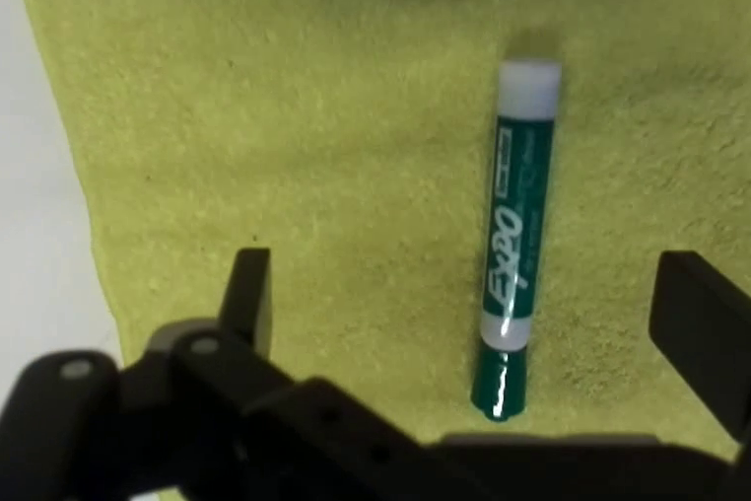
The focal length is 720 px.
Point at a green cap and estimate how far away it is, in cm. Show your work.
Location: (498, 395)
Opposite edges: (475, 378), (525, 386)
Apparent size = √((525 − 475)² + (386 − 378)²) = 51 px
Actual size ≈ 1.8 cm
Depth = focal length × actual size / apparent size = 720 × 1.8 / 51 = 25.4 cm
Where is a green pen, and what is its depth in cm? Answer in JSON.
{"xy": [528, 75], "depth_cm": 22.5}
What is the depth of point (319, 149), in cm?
24.6
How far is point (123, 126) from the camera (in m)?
0.25
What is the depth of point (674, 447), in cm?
9.6
